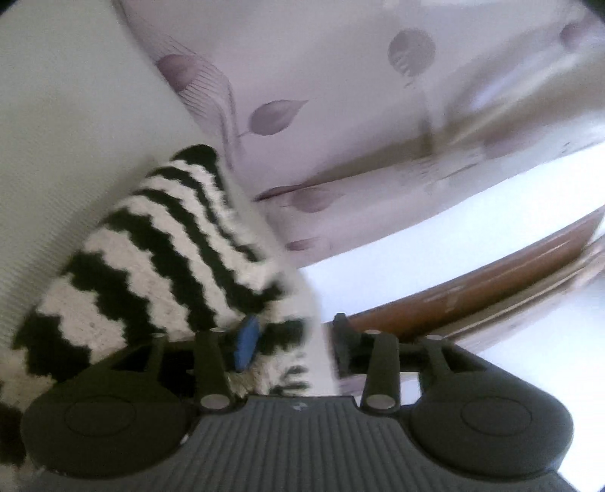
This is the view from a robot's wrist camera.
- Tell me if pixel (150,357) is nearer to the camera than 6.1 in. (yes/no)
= yes
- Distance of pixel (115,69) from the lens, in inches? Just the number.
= 7.2
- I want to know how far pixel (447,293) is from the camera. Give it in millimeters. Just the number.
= 986
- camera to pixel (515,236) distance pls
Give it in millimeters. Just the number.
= 745
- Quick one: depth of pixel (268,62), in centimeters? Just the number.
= 29.8
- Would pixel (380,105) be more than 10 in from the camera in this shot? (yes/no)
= yes
